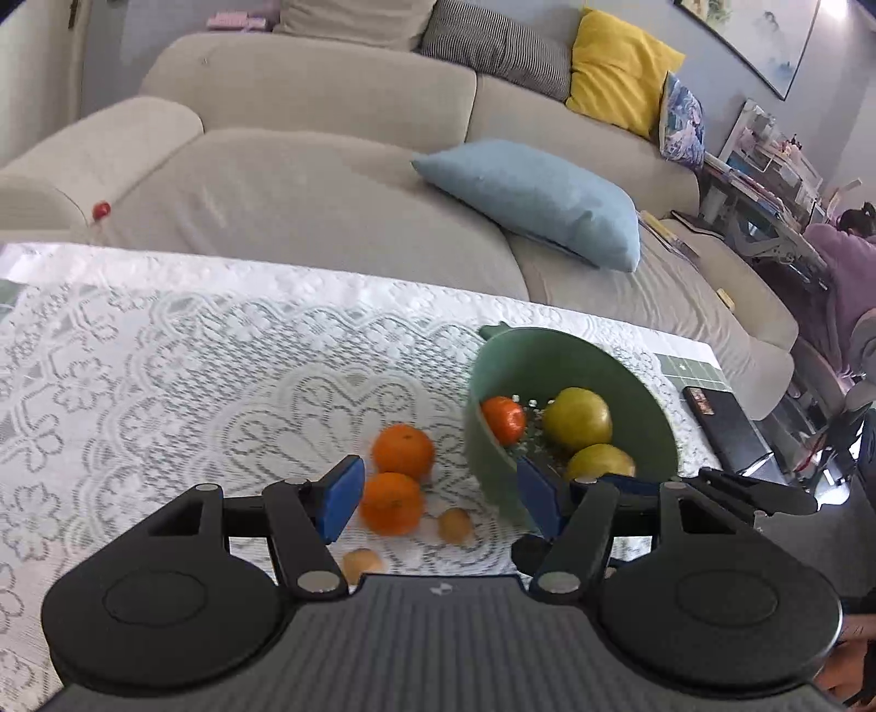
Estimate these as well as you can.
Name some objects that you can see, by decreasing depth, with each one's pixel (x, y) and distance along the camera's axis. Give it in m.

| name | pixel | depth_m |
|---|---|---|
| blue patterned pillow | [681, 126] | 1.079 |
| yellow pillow | [620, 70] | 0.985 |
| black striped pillow | [485, 41] | 0.924 |
| beige sofa | [287, 149] | 0.736 |
| blue pillow | [530, 192] | 0.673 |
| yellow-green fruit | [578, 419] | 0.347 |
| orange fruit | [506, 418] | 0.341 |
| yellow-green fruit | [594, 461] | 0.309 |
| orange fruit | [406, 449] | 0.292 |
| small brown ball | [455, 527] | 0.275 |
| orange fruit | [392, 504] | 0.257 |
| small brown ball | [357, 562] | 0.235 |

